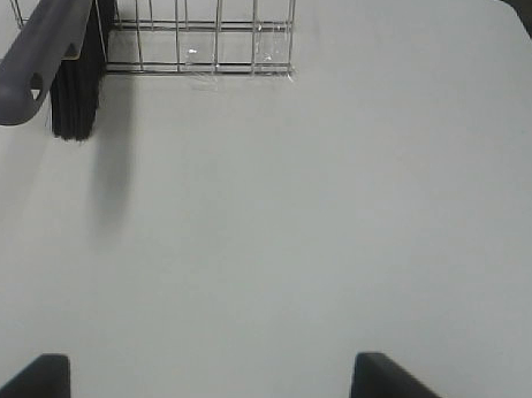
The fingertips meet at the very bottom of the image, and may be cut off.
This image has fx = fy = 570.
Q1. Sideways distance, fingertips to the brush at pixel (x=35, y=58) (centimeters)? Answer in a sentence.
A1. The horizontal offset in the image from the tool tip to the brush at pixel (x=35, y=58) is 5.0 cm left.

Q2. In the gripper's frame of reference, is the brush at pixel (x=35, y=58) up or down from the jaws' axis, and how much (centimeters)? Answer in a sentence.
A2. On the wrist cam picture, the brush at pixel (x=35, y=58) is away from where the fingers aim, vertically, by 6.3 cm up.

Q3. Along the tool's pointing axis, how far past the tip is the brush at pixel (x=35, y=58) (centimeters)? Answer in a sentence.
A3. The brush at pixel (x=35, y=58) lies ahead of the gripper tips, along the gripper axis, by 8.2 cm.

